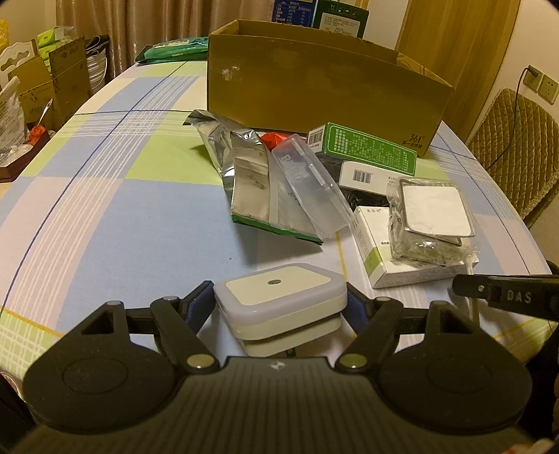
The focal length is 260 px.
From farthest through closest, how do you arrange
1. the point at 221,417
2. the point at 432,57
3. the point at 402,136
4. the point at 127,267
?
the point at 432,57, the point at 402,136, the point at 127,267, the point at 221,417

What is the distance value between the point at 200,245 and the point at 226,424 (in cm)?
16.6

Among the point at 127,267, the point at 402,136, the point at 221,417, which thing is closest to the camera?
the point at 221,417

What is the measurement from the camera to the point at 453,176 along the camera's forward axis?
1.156ft

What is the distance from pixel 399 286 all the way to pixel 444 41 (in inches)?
42.25

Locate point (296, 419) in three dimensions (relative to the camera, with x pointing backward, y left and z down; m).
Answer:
(-0.043, -0.003, 0.038)

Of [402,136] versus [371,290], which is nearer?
[371,290]

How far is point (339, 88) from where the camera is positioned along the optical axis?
300mm

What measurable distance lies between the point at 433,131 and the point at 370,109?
0.119 m

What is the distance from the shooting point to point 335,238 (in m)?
0.225

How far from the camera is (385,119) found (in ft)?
1.116

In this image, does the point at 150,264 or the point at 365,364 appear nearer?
the point at 365,364

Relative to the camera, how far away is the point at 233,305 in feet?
0.371

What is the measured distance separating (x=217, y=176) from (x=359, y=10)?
558 mm

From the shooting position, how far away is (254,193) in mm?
181

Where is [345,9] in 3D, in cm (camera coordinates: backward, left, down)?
(-43.3, -14.3, -50.9)

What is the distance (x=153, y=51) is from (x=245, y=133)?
0.502 m

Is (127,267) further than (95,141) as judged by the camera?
No

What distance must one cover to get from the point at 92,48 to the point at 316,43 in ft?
4.267

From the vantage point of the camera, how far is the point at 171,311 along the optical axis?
0.090 metres

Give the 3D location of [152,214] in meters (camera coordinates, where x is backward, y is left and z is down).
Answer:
(-0.205, 0.110, -0.013)

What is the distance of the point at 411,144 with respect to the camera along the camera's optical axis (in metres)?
0.365

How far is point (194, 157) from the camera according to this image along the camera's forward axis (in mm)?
261
